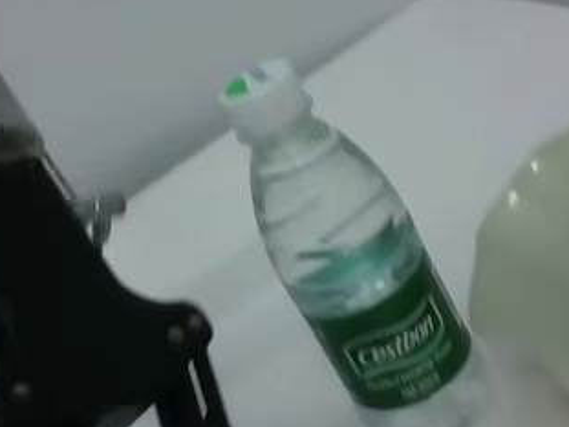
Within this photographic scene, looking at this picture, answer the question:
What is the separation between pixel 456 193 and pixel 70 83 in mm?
349

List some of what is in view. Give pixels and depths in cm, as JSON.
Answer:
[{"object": "fruit plate", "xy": [568, 290], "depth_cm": 49.2}, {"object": "bottle", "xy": [359, 283], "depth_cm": 43.7}]

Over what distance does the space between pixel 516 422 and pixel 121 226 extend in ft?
1.41

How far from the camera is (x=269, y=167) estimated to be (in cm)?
43.3

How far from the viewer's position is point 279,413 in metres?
0.56

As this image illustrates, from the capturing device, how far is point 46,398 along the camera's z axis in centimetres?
33.6

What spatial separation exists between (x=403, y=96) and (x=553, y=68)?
114mm

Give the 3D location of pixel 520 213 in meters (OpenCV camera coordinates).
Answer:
(0.108, 0.000, 0.512)

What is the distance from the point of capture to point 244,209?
0.76 m

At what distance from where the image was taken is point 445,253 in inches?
23.76

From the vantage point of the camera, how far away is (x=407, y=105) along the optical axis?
2.551ft

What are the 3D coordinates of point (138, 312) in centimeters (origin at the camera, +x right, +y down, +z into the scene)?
(-4.8, 3.2, 36.2)

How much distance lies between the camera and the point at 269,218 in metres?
0.44

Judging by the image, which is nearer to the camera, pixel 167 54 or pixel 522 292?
pixel 522 292

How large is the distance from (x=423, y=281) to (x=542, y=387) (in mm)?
81

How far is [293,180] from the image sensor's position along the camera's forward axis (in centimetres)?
43.1

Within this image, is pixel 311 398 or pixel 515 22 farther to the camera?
pixel 515 22

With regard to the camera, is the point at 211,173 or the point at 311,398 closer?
the point at 311,398
